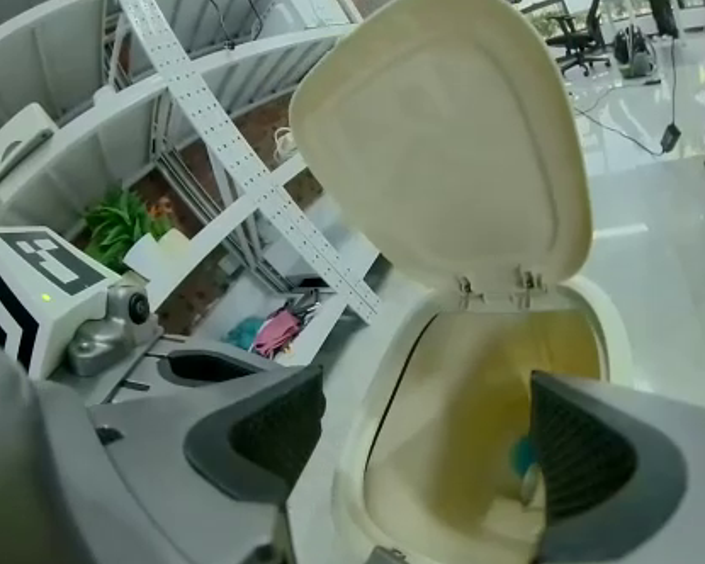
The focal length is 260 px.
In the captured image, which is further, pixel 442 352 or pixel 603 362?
pixel 442 352

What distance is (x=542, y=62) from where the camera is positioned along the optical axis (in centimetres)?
7.0

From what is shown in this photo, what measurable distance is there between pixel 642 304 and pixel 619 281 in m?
0.094

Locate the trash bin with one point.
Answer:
(367,493)

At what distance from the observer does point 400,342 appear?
26.5cm

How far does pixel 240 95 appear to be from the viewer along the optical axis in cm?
104.8

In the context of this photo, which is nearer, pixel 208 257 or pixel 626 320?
pixel 626 320

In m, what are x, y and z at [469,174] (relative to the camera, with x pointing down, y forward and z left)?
(-0.073, 0.150, -0.077)

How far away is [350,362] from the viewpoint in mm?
891

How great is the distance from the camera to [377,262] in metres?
1.233

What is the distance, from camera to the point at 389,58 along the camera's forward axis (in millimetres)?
111

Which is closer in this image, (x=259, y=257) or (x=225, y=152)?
(x=225, y=152)

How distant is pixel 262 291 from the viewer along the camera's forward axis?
134.5 centimetres

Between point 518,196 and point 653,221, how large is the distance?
0.779 meters

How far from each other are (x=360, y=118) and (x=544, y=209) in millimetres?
143

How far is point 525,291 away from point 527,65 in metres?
0.182

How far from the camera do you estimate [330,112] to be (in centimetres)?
15.6

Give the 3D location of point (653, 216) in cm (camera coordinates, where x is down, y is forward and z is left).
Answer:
(-17.2, 40.6, -85.6)
